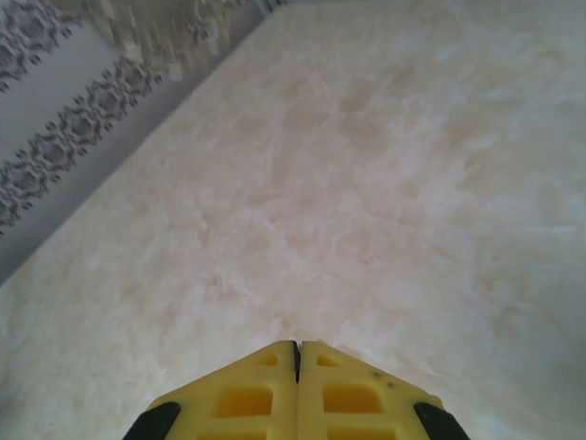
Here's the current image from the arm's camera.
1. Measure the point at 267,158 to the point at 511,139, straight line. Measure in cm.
24.2 cm
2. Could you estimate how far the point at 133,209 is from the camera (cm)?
50.4 cm
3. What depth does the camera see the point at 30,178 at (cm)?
58.1 cm
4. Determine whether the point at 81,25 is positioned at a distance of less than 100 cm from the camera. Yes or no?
yes
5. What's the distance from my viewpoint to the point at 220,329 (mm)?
311 mm
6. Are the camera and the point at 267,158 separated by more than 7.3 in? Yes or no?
yes
